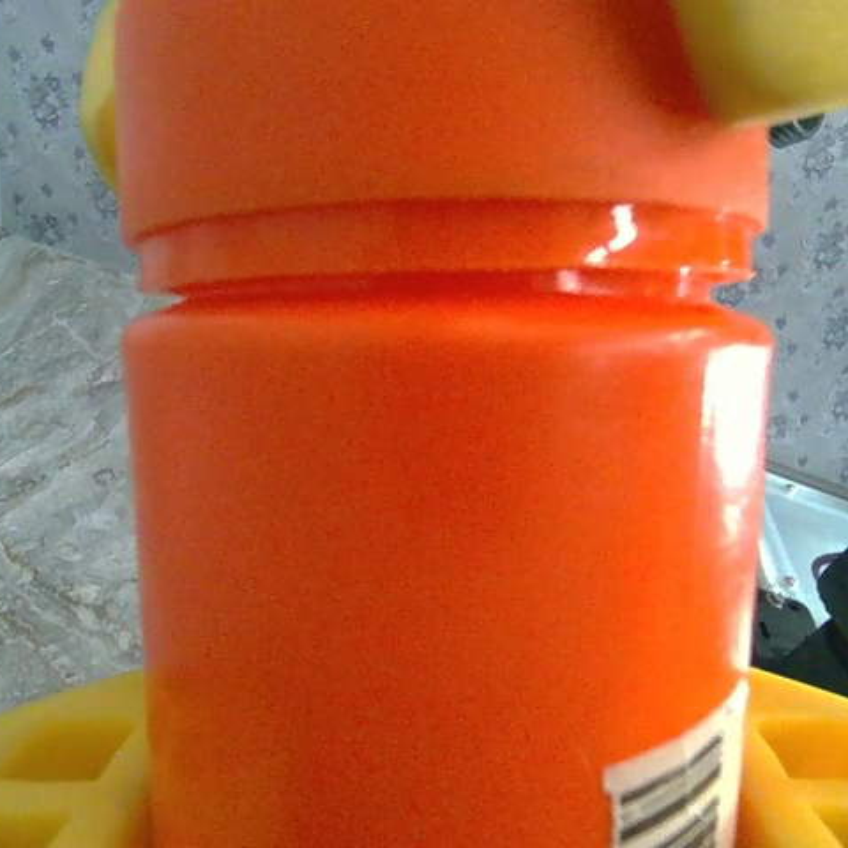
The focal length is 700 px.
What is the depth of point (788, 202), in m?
0.582
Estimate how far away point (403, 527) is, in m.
0.048
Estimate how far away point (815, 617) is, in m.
0.566
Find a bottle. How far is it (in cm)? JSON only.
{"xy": [444, 530], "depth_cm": 4.8}
